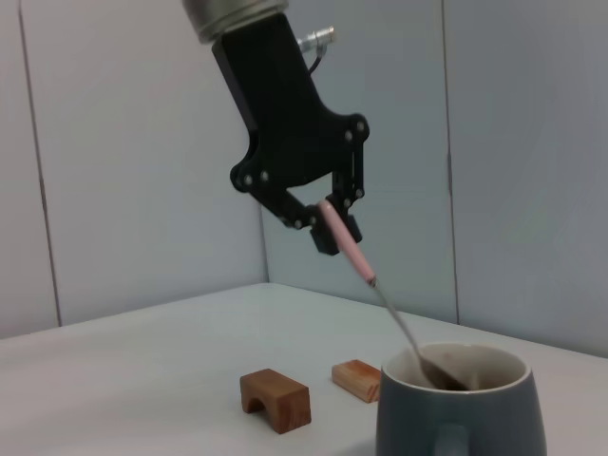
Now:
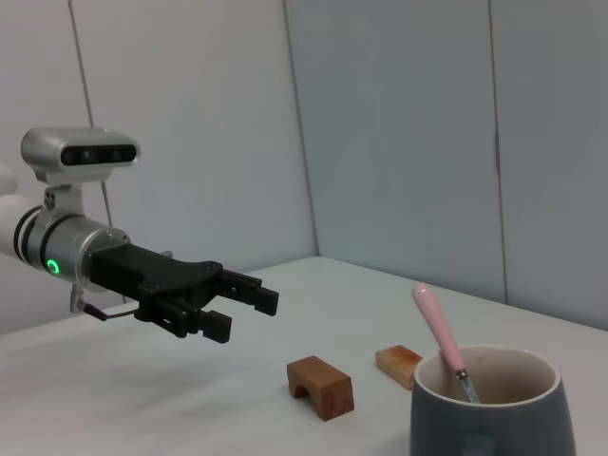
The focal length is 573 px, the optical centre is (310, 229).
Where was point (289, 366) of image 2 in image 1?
[242, 378]
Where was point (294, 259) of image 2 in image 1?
[243, 285]
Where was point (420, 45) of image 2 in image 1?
[376, 69]
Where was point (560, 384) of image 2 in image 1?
[531, 374]
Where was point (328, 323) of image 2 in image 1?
[280, 342]
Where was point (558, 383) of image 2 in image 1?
[528, 373]
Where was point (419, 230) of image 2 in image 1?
[372, 252]
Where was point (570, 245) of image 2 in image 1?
[521, 262]
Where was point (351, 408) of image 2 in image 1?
[309, 421]
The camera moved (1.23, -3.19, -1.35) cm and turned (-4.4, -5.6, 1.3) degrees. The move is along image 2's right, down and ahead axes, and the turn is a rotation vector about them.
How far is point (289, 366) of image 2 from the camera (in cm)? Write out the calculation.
In image 1: (242, 378)
Lens distortion: small
Without the rotation = (242, 378) rotated by (4.4, 5.6, -1.3) degrees = (302, 332)
Disparity in y = 332 - 366 = -34 px
Pixels from centre = 332 - 229 = 103 px
Depth = (focal length * move down - pixels from centre * move ahead) / disparity = (573 * (-3.19) - 103 * (-1.35)) / (-34) = (-1827.87 - (-139.05)) / (-34) = -1688.82 / (-34) = 49.7 cm
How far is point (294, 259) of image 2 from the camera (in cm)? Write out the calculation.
In image 1: (243, 285)
Lens distortion: small
Without the rotation = (243, 285) rotated by (4.4, 5.6, -1.3) degrees = (300, 241)
Disparity in y = 241 - 259 = -18 px
Pixels from centre = 241 - 229 = 12 px
Depth = (focal length * move down - pixels from centre * move ahead) / disparity = (573 * (-3.19) - 12 * (-1.35)) / (-18) = (-1827.87 - (-16.2)) / (-18) = -1811.67 / (-18) = 100.6 cm
